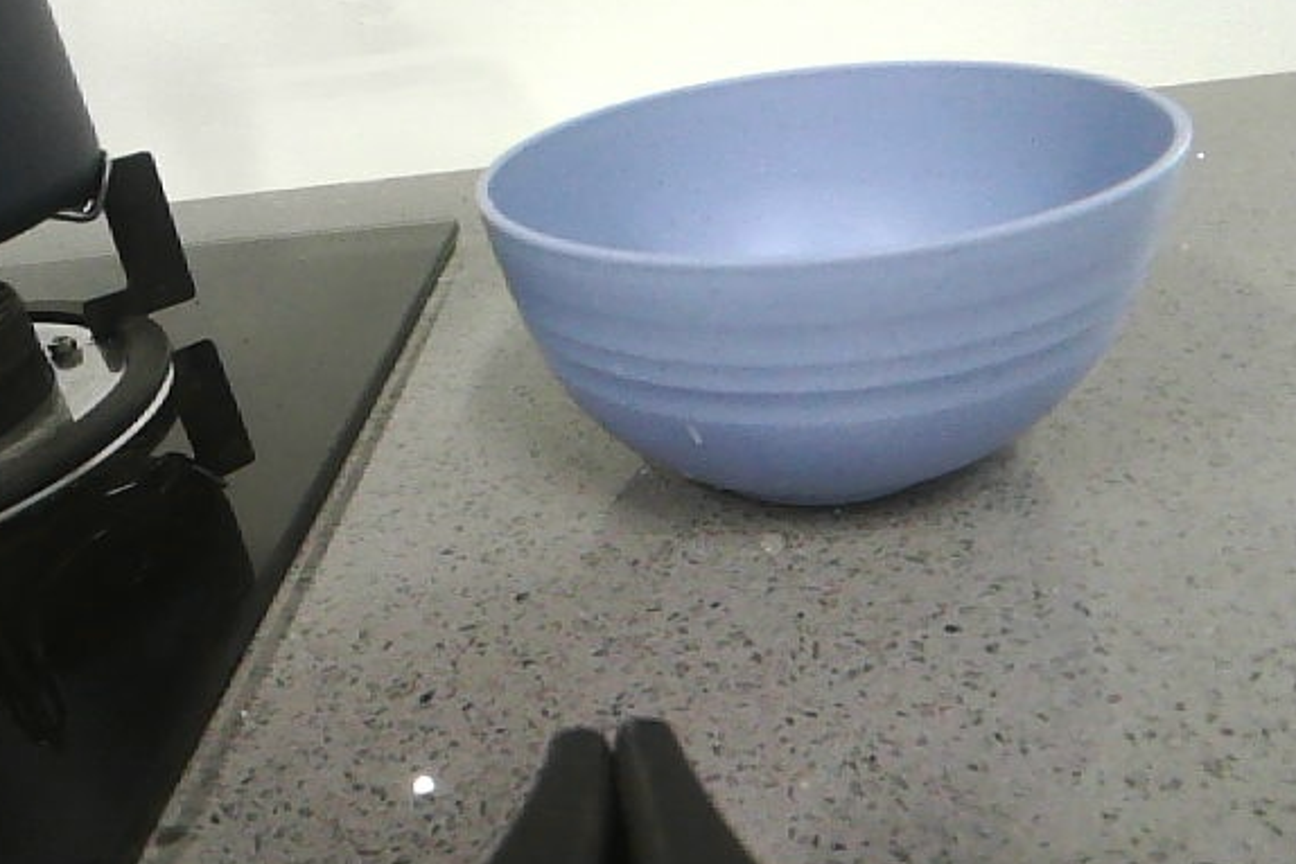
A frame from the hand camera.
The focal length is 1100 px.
1. Measure the width of the light blue bowl from the image. No need to be exact. Use a full sentence.
To grasp the light blue bowl, the gripper must open about 0.12m.
2. Length of the straight line joining the light blue bowl located at (843, 285) and the counter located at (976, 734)? No need to be exact. Use a full sentence.
The real-world distance between the light blue bowl and the counter is approximately 0.08m.
3. What distance is the light blue bowl from the camera at? No need to be exact. Use a full sentence.
Relative to the camera, the light blue bowl sits at a depth of 0.18m.
